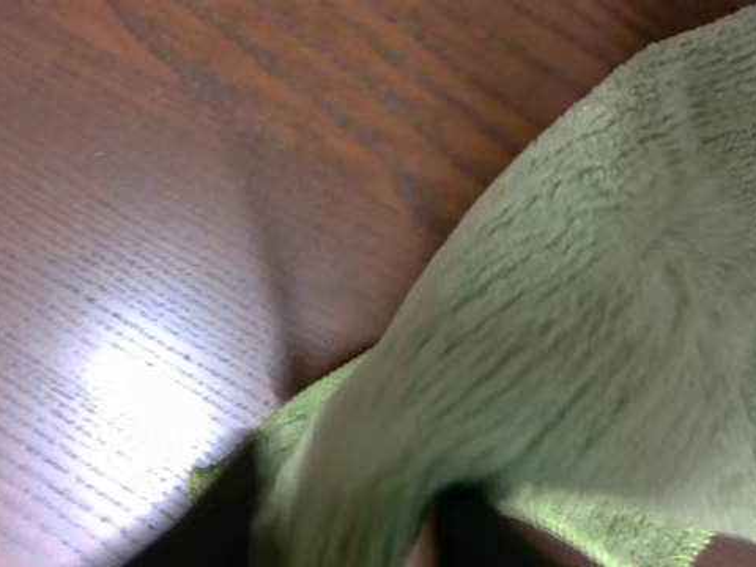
how far do the fingers have to go forward to get to the cloth at (604, 370)
Answer: 57 mm
In the left-right direction, how far is the cloth at (604, 370) from the fingers?
Answer: 79 mm to the right
